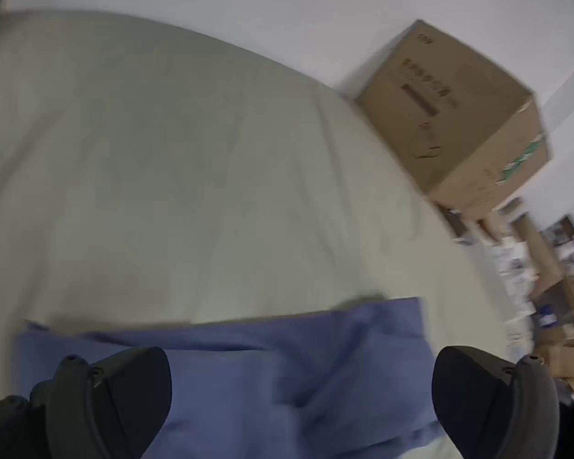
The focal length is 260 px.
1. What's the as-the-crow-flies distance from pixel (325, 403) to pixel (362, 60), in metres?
A straight line from pixel (325, 403) to pixel (362, 60) would be 1.147 metres long.
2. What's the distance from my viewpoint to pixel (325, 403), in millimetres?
Looking through the camera, pixel (325, 403) is about 204 millimetres away.
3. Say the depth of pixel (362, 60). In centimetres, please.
In camera coordinates, pixel (362, 60) has a depth of 90.6 centimetres.
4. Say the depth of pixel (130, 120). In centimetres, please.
Seen from the camera, pixel (130, 120) lies at a depth of 31.0 centimetres.
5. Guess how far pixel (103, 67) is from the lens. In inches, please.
Pixel (103, 67) has a depth from the camera of 13.6 inches.
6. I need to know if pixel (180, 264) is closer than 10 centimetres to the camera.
no
